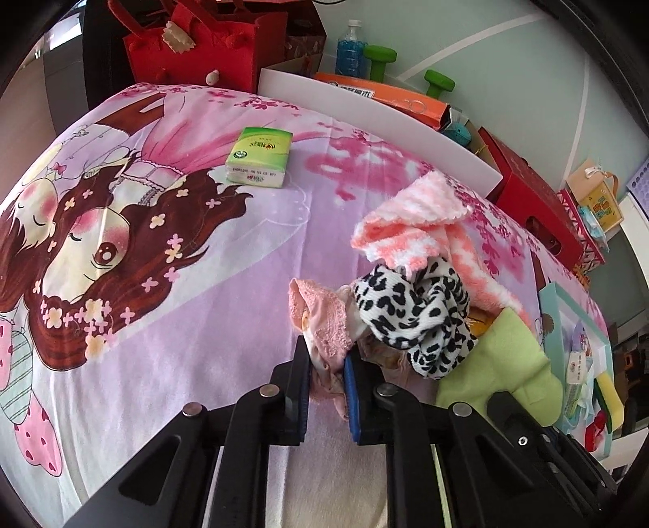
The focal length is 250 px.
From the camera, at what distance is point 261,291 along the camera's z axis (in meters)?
0.14

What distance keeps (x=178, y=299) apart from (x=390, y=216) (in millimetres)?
126

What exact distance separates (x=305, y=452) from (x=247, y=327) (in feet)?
0.25

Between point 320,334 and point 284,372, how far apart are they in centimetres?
2.3

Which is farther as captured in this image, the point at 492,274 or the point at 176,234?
the point at 492,274

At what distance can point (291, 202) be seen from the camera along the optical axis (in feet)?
0.61

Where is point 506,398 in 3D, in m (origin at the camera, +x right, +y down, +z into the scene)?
(0.109, 0.071, 0.106)

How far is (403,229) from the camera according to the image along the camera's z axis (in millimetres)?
121

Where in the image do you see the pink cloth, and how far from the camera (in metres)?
(321, 321), 0.106 metres

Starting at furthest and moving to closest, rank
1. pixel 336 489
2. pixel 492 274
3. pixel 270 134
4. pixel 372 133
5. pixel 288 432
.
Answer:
pixel 372 133 → pixel 492 274 → pixel 270 134 → pixel 336 489 → pixel 288 432

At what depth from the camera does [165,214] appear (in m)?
0.15

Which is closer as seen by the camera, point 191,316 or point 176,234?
point 191,316

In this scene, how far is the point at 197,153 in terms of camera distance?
0.617ft

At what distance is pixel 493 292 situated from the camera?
0.13 metres

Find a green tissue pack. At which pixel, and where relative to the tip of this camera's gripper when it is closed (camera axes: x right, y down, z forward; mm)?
[260, 156], offset (-49, -130, 44)

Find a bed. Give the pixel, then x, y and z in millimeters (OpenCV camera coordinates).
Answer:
(195,325), at (-70, 25, 122)

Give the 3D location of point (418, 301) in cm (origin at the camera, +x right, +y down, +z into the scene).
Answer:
(3.8, 0.9, 9.6)

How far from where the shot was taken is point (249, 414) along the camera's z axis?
0.211 feet

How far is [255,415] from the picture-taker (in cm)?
6.4

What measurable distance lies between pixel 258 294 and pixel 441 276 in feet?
0.33
